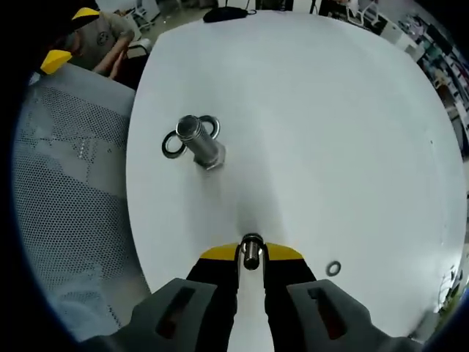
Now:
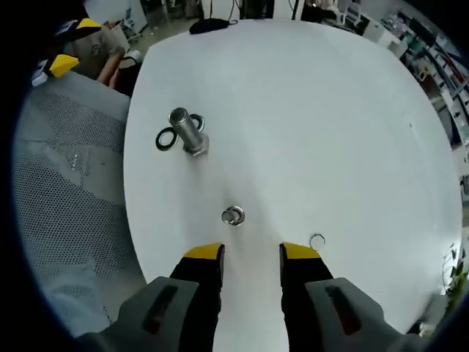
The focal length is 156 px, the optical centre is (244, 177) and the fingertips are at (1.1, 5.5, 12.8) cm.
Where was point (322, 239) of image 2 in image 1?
[338, 266]
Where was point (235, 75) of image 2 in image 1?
[254, 71]
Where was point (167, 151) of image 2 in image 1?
[175, 159]
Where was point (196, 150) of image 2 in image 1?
[209, 164]
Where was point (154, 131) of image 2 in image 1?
[160, 133]
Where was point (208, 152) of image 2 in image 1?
[224, 164]
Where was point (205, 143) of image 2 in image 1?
[221, 154]
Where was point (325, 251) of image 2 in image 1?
[339, 277]
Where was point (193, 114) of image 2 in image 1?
[205, 116]
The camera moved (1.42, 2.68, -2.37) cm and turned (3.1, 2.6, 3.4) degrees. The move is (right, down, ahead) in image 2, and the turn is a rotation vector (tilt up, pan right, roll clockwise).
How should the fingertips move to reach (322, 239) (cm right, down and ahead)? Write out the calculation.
Match in image 1: (338, 266)
Lens distortion: too large to triangulate
Depth ≈ 15.4 cm
Right of the camera ≈ 9.0 cm
Down from the camera ≈ 7.2 cm
Offset = (right, down, depth) − fingertips = (9.0, 7.2, 15.4) − (1.1, 5.5, 12.8) = (7.9, 1.7, 2.6) cm
Between the fingers? no
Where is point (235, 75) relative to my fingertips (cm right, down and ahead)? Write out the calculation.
Match in image 1: (254, 71)
Lens distortion: too large to triangulate
Depth ≈ 21.5 cm
Right of the camera ≈ -1.5 cm
Down from the camera ≈ -16.5 cm
Offset = (right, down, depth) − fingertips = (-1.5, -16.5, 21.5) − (1.1, 5.5, 12.8) = (-2.6, -22.0, 8.7) cm
Between the fingers? no
